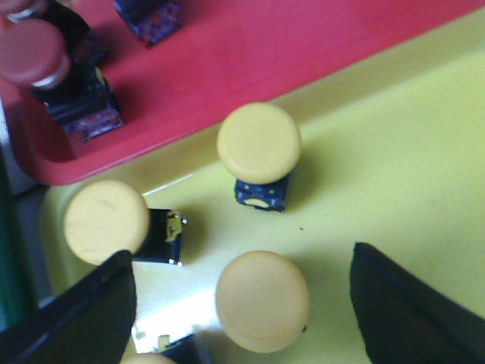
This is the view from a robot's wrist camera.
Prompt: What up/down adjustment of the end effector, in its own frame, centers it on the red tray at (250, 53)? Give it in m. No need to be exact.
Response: 0.06 metres up.

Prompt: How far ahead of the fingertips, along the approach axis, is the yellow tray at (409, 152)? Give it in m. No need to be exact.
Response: 0.13 metres.

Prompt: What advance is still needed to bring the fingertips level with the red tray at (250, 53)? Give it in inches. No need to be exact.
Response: 7 inches.

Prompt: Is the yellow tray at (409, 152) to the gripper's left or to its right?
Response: Right.

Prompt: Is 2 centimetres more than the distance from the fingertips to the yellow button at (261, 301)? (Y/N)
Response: N.

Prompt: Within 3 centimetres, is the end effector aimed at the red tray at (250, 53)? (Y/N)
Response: N.

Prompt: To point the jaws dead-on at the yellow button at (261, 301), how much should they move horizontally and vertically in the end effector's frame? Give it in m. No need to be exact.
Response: 0.01 metres to the right, then 0.03 metres down.

